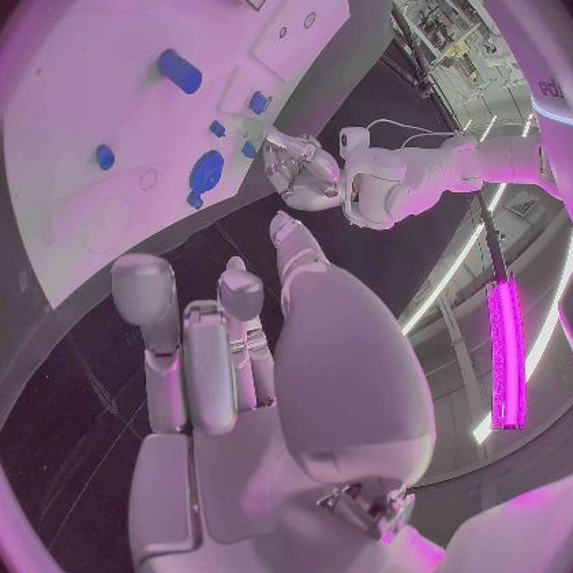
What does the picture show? A wide-angle view from a robot's wrist shows its hand in front, another robot hand beyond it, and a pale tabletop with several blue parts on it.
Determine the additional camera distance of the point at column 389, row 281 over the blue gear @ column 206, row 173. (Unit: meters) approx. 0.878 metres
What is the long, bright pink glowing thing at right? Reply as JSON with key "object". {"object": "light"}
Let me know the depth of the point at column 201, row 112. (Unit: meters) approx. 0.165 metres
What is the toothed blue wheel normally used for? Transmitting rotation
